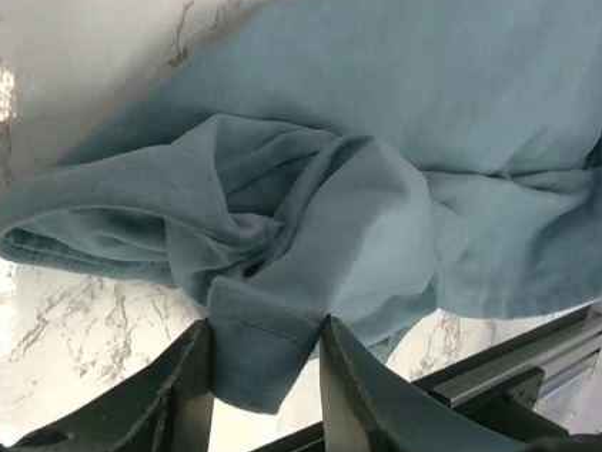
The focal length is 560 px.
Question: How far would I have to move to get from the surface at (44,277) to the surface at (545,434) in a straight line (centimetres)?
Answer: 43.4 cm

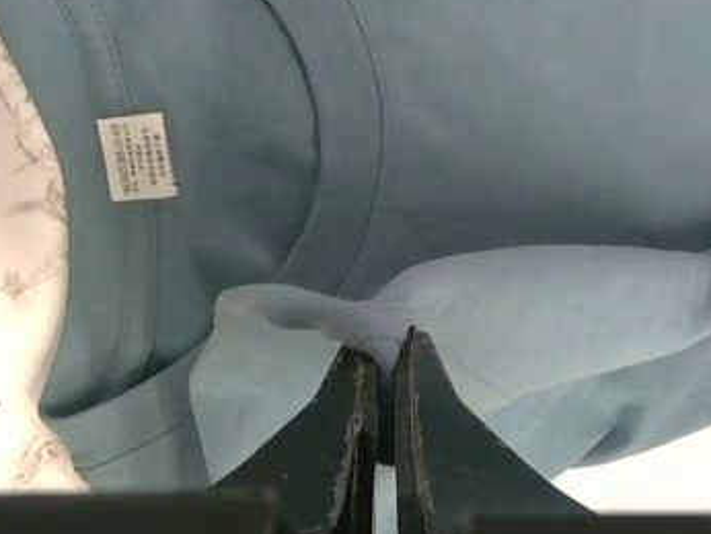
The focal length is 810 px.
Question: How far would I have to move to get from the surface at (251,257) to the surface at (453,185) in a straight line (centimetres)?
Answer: 7.7 cm

